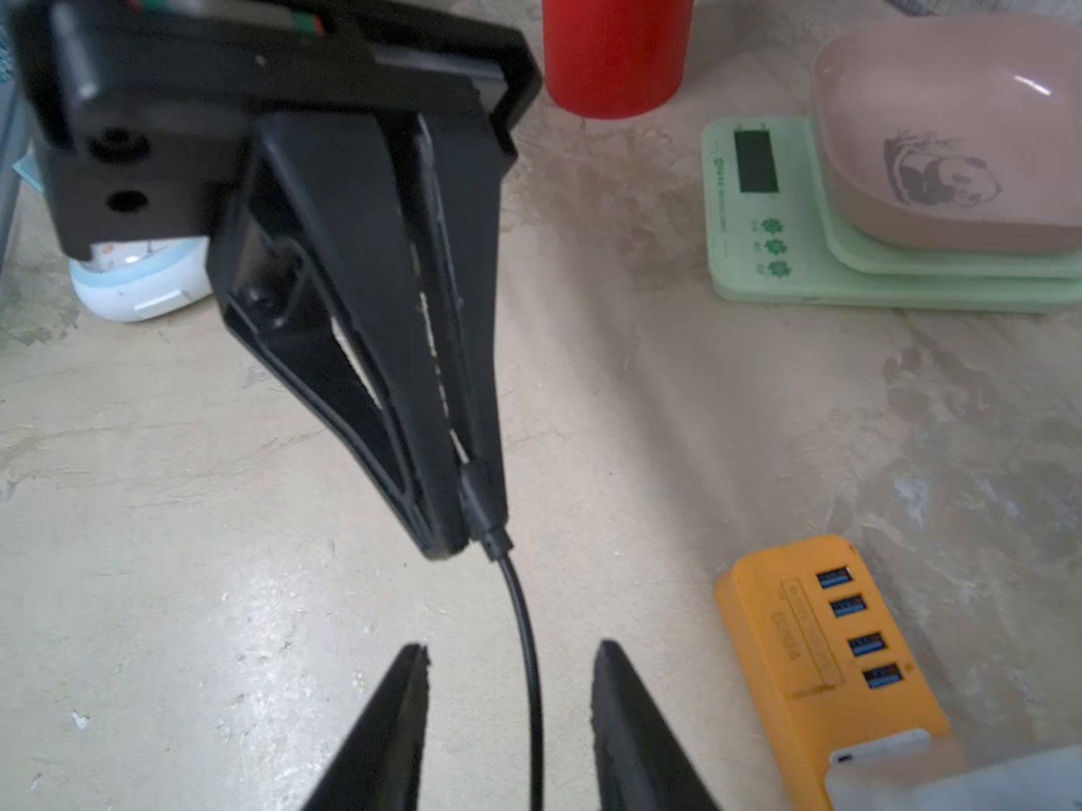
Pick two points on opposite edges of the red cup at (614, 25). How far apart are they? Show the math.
True size: about 10.1 cm
Endpoints: (542, 28), (691, 22)
Apparent size = sqrt((691 - 542)^2 + (28 - 22)^2) = 149 px
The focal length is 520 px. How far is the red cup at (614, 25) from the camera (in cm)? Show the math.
Distance = focal length * true size / apparent size = 520 * 10.1 / 149 = 35.2 cm
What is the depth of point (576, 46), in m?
0.355
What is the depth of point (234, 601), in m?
0.248
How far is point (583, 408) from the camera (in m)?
0.275
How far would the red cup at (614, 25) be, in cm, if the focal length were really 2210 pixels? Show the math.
Distance = focal length * true size / apparent size = 2210 * 10.1 / 149 = 149.8 cm
